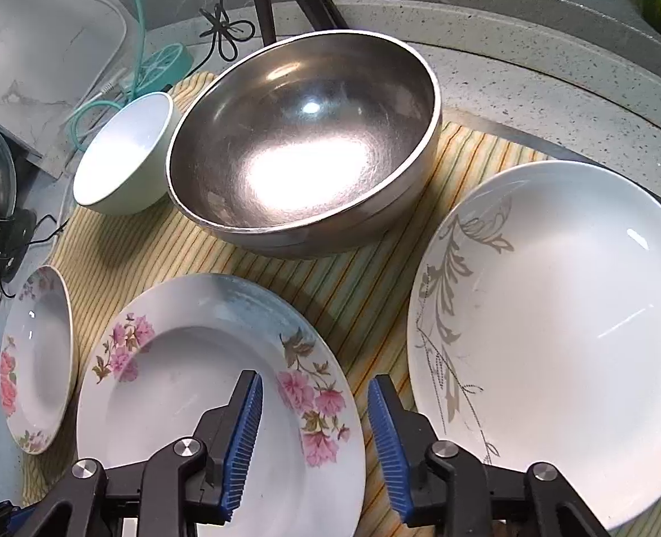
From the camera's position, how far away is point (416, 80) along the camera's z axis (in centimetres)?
15.1

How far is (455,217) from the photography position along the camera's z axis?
6.09 inches

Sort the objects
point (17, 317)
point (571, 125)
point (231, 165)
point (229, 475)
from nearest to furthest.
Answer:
point (229, 475), point (231, 165), point (571, 125), point (17, 317)

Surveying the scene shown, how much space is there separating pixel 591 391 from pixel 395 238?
0.137m

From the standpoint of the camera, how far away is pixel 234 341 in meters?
0.175

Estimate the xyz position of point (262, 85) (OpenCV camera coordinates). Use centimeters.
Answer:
(-4.1, -11.7, 19.6)

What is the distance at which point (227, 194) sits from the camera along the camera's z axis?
0.190 meters

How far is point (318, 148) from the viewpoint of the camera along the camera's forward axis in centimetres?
19.7

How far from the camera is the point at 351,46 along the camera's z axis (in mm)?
176

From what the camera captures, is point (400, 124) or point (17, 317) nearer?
point (400, 124)

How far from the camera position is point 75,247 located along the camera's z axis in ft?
0.953

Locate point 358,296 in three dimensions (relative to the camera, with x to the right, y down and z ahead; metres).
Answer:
(0.015, 0.015, 0.183)

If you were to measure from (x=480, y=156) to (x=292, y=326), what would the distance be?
154 mm

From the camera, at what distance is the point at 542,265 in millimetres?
162

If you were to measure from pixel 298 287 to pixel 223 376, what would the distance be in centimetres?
6.6

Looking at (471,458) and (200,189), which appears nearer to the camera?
(471,458)

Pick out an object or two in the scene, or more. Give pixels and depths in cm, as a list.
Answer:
- pale green bowl (122, 158): 25.3 cm
- smaller pink-flower plate (38, 365): 24.8 cm
- steel bowl (302, 146): 20.0 cm

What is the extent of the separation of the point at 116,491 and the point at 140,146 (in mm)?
280
